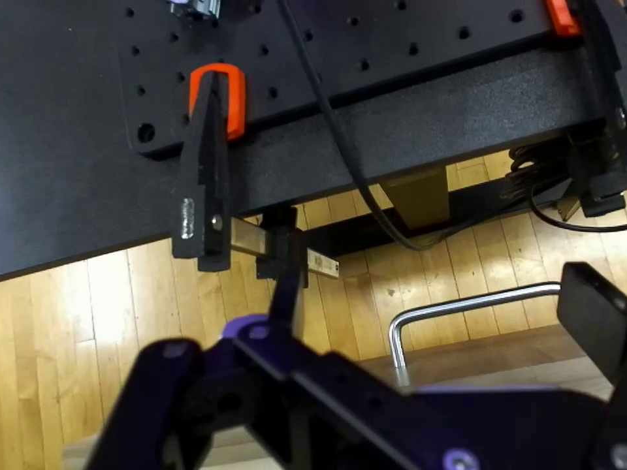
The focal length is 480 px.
1. So how far away from us is point column 262, row 243 in this picture in m?
The picture puts point column 262, row 243 at a depth of 0.295 meters.
2. Could you estimate how far point column 475, row 433 is from the camera in m?
The distance from the camera to point column 475, row 433 comes out to 0.083 meters.
3. Distance from point column 388, row 396 to point column 425, row 113 in m?
The direct distance between point column 425, row 113 and point column 388, row 396 works out to 0.187 meters.
